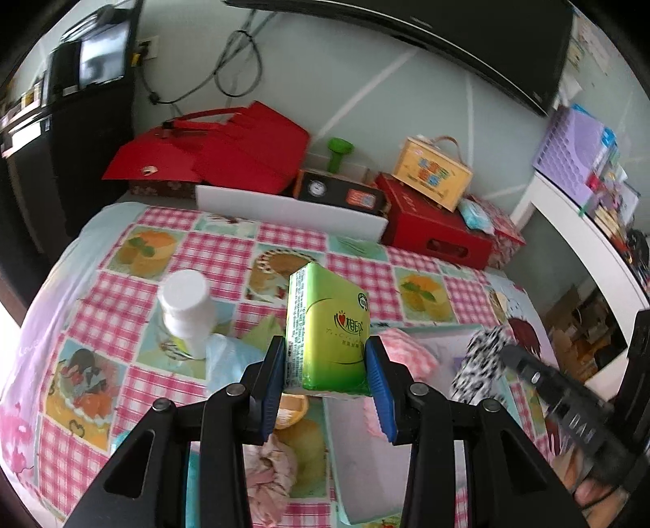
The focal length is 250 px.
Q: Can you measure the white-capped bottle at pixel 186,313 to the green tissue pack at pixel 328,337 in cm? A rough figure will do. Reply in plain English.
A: Measured in 3D, the distance from the white-capped bottle at pixel 186,313 to the green tissue pack at pixel 328,337 is 15 cm.
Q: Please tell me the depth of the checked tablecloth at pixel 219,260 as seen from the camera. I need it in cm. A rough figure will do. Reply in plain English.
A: In camera coordinates, the checked tablecloth at pixel 219,260 has a depth of 36 cm.
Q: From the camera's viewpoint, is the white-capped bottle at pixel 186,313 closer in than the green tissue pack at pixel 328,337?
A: no
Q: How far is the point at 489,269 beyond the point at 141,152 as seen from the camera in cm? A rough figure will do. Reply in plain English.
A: The extra depth of the point at 489,269 over the point at 141,152 is 27 cm.
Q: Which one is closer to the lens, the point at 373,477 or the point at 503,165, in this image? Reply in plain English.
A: Measured from the camera, the closer of the point at 373,477 and the point at 503,165 is the point at 373,477.
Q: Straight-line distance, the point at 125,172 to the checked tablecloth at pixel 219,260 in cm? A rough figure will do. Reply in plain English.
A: distance from the point at 125,172 to the checked tablecloth at pixel 219,260 is roughly 39 cm
